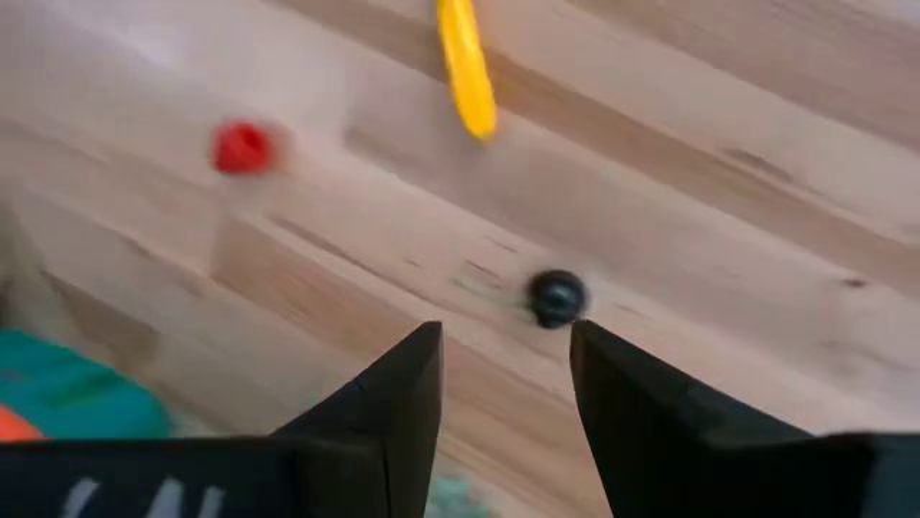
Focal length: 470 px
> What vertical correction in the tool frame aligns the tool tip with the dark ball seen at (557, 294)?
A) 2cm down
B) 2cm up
A
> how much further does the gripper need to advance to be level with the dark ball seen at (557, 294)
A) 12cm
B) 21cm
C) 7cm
C
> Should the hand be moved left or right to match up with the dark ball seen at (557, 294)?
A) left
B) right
B
